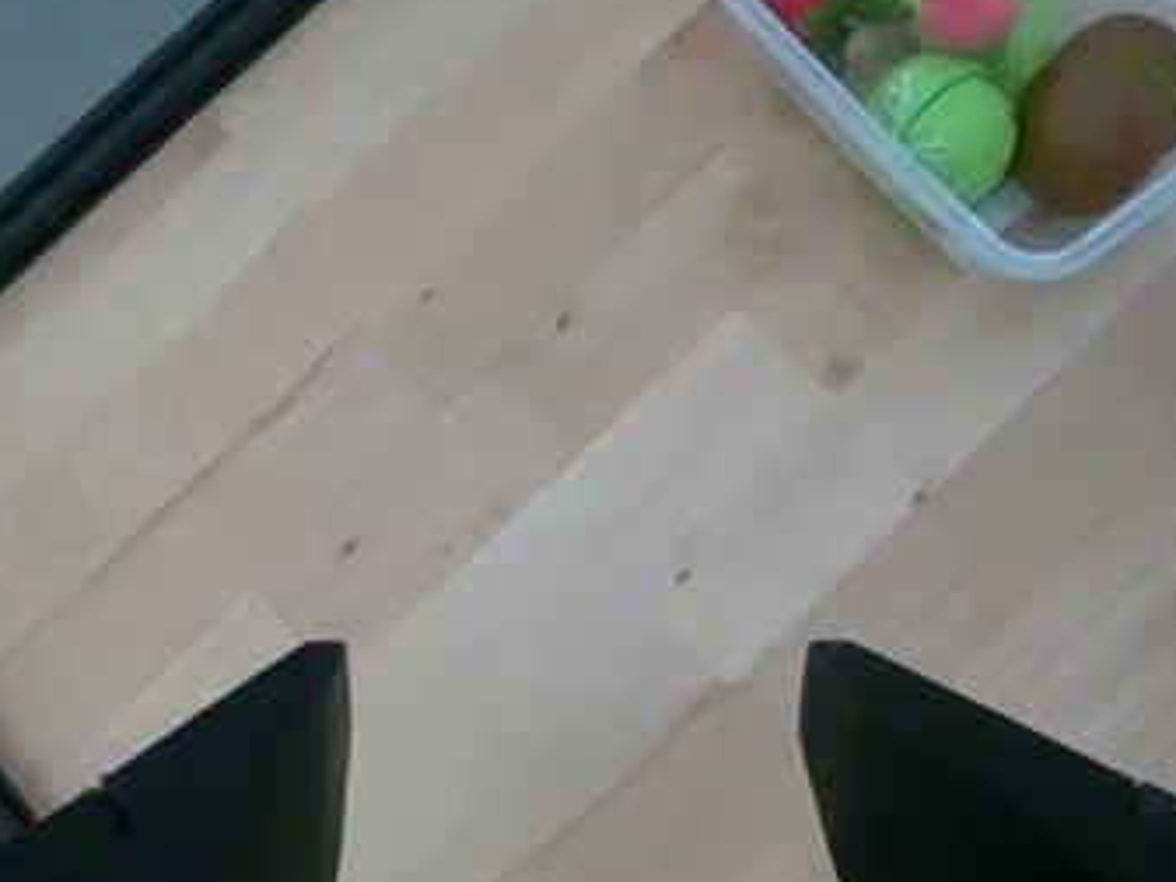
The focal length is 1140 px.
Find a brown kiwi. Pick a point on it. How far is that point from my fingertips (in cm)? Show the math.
Where the fingertips would meet: pixel (587, 703), depth ≈ 11.0 cm
Brown kiwi: pixel (1107, 103), depth ≈ 35.2 cm
Forward = object depth - fingertip depth = 35.2 - 11.0 = 24.2 cm
Right of the fingertips ≈ 18.6 cm
Down from the fingertips ≈ -14.5 cm
Total distance = √(forward² + right² + down²) = √(24.2² + 18.6² + (-14.5)²) = 33.8 cm
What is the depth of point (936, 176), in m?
0.36
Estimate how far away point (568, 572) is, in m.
0.39
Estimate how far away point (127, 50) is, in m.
1.42
